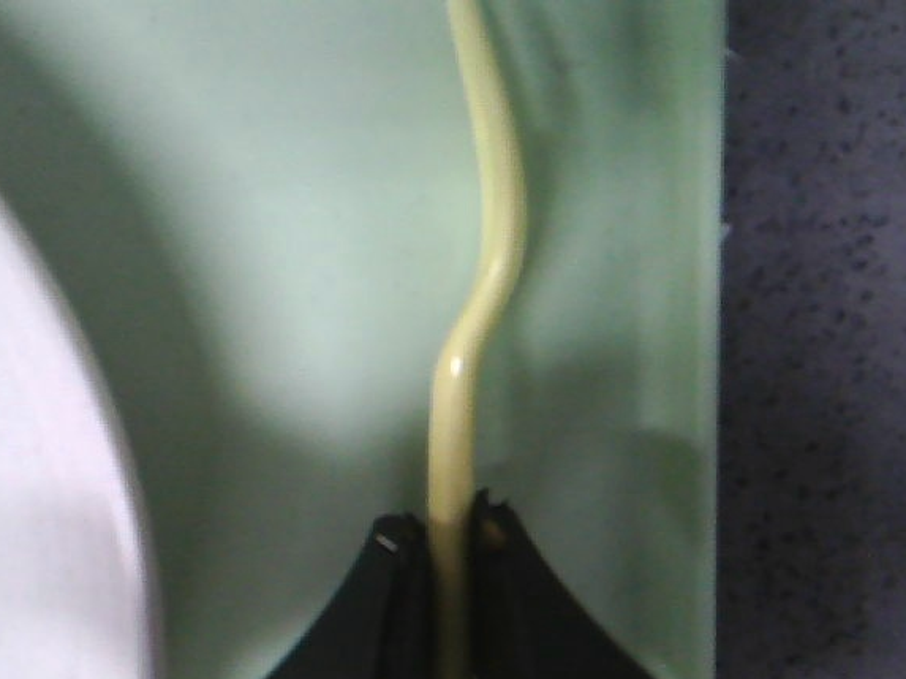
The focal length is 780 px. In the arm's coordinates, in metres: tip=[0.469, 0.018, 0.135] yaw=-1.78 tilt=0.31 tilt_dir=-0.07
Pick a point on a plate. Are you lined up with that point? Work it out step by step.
Plate: at (43, 632)
Going straight down, the gripper lands at: (452, 575)
Error right in the image ≈ -0.063 m
Error up in the image ≈ -0.007 m
Image right, in the arm's axes = (cos(yaw), sin(yaw)) = (cos(-1.78), sin(-1.78)) = (-0.208, -0.978)
Image up, in the arm's axes = (-sin(yaw), cos(yaw)) = (0.978, -0.208)
Move = error right · image right + error up · image up = -0.063 · (-0.208, -0.978) + (-0.007) · (0.978, -0.208) = (0.006, 0.063) m
Target = tip + move = (0.469, 0.018) + (0.006, 0.063) = (0.475, 0.081) m
Distance to move = √(0.006² + 0.063²) = 0.063 m
Lined up (within 0.02 m)? 0.063 ≥ 0.02, so no
